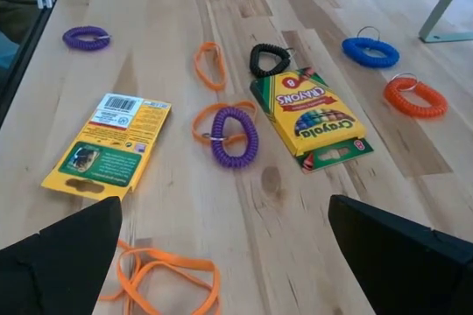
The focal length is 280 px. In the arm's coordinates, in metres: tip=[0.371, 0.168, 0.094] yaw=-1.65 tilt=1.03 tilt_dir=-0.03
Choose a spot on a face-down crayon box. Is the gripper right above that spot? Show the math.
Face-down crayon box: at (107, 140)
Going straight down, the gripper lands at: (234, 277)
Gap right in the picture ≈ -0.105 m
Gap up in the picture ≈ 0.113 m
Picture right, in the arm's axes = (cos(yaw), sin(yaw)) = (cos(-1.65), sin(-1.65)) = (-0.079, -0.997)
Picture up, in the arm's axes = (-sin(yaw), cos(yaw)) = (0.997, -0.079)
Move = gap right · picture right + gap up · picture up = -0.105 · (-0.079, -0.997) + 0.113 · (0.997, -0.079) = (0.121, 0.096) m
New position = tip + move = (0.371, 0.168) + (0.121, 0.096) = (0.492, 0.264) m
Distance to move = √(0.121² + 0.096²) = 0.154 m
Lined up (within 0.02 m)? 0.154 ≥ 0.02, so no
